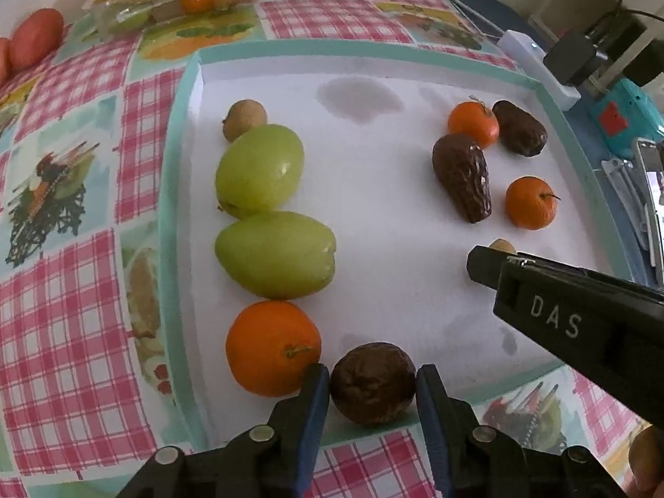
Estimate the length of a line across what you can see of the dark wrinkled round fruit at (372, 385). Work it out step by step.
Physical size ≈ 3.4 cm
Opposite edges: (372, 342), (372, 427)
Size in the image = 427 - 342 = 85 px
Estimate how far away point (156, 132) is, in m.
0.160
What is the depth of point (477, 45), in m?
0.263
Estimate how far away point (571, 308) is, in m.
0.067
